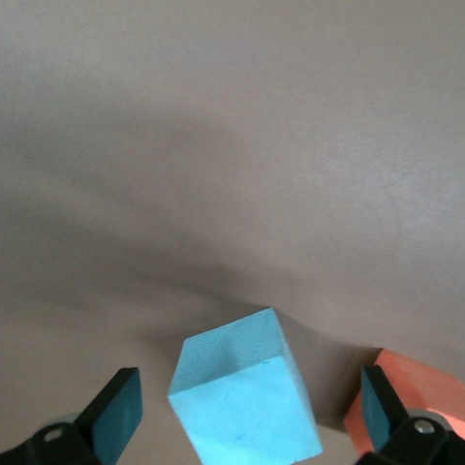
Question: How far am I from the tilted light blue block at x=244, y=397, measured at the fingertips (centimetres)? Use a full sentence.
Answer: Measured from the fingertips, the tilted light blue block at x=244, y=397 is 2.6 centimeters away.

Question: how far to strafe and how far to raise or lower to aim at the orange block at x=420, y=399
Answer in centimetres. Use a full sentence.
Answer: For the TCP to aim directly at the orange block at x=420, y=399, the required in-plane correction is 8.6 centimeters right and 3.1 centimeters down.

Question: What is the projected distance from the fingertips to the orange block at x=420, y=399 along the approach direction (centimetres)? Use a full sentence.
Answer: Along the gripper's pointing direction, the orange block at x=420, y=399 lies ahead of the fingertips by 2.7 centimeters.

